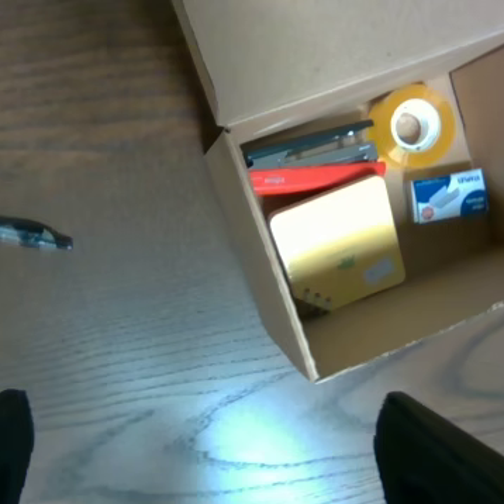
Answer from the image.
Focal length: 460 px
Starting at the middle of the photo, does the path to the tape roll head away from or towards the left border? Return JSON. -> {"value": "away from"}
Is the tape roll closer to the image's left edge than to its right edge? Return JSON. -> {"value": "no"}
